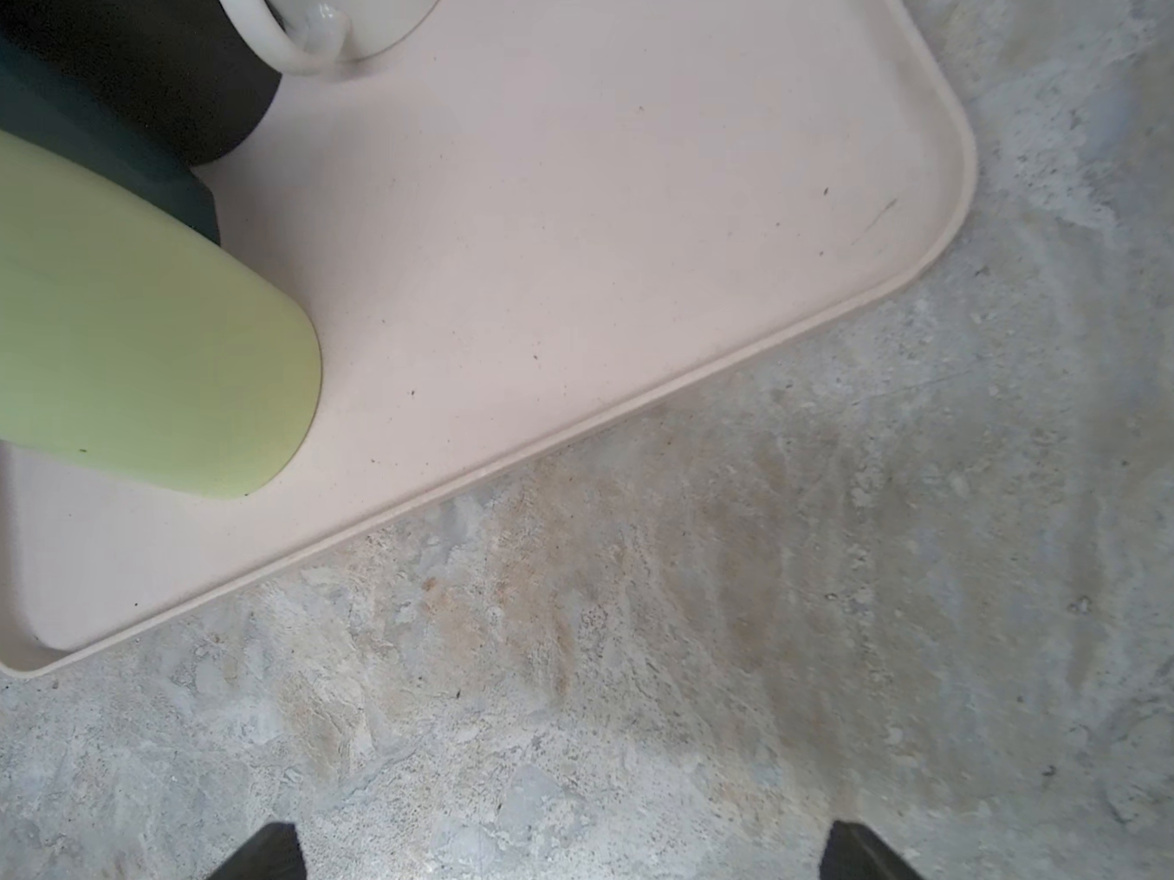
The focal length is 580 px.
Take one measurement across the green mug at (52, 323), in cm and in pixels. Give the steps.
Physical size: about 7.1 cm
Edges: (1, 438), (116, 185)
Size in pixels = sqrt((116 - 1)^2 + (438 - 185)^2) = 278 px
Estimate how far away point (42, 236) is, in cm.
13.8
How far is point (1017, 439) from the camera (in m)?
0.152
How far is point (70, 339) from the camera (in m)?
0.146
